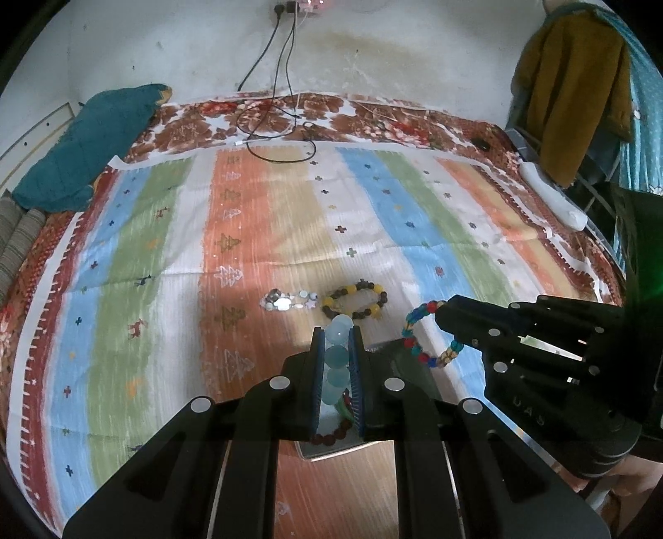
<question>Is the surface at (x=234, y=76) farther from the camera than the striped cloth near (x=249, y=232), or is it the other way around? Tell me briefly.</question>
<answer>Probably the surface at (x=234, y=76).</answer>
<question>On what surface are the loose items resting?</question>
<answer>They are resting on a bed covered with a multicoloured striped sheet.</answer>
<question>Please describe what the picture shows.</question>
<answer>A black gripper holds a pale, translucent bead bracelet over a small tray, with other beaded bracelets lying nearby and another gripper holding a multicoloured one at the right.</answer>
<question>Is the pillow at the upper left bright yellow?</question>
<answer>No, it is teal.</answer>
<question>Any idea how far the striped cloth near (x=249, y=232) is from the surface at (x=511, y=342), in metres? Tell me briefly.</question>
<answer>0.387 m or so.</answer>
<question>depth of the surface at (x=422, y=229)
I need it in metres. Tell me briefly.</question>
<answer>About 0.474 m from the camera.</answer>
